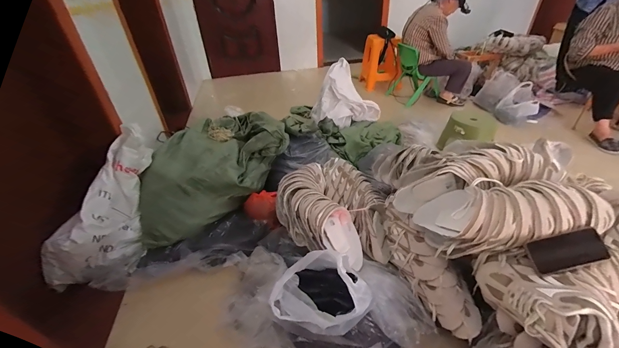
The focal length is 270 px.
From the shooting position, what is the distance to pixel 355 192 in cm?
110.2

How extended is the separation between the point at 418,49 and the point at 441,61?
0.711ft

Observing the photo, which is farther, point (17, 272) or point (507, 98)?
point (507, 98)

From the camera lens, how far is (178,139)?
1339mm

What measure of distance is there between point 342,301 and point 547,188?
2.180ft

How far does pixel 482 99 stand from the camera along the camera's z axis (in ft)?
7.58

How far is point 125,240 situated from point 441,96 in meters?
2.64

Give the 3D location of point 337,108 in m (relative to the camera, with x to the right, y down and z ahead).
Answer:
(0.212, -0.505, 2.071)

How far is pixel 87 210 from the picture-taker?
3.285ft

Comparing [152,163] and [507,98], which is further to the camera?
[507,98]

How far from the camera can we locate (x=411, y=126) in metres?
1.97

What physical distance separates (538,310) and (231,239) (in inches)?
49.76

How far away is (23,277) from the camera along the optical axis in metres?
0.98

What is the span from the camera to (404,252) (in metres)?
0.90

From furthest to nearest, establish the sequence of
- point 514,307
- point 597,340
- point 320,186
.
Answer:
point 320,186 → point 514,307 → point 597,340

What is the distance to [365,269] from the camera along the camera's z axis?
0.94m

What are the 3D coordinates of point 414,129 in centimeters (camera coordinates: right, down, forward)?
(76.1, -32.7, 196.7)

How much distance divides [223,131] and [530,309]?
53.87 inches

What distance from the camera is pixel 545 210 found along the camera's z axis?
64.3 centimetres

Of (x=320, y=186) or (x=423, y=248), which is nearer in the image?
(x=423, y=248)

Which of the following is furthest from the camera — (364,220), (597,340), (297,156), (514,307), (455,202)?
(297,156)

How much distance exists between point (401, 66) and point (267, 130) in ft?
5.88

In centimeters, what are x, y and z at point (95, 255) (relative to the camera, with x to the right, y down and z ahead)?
(-83.7, 32.1, 105.7)
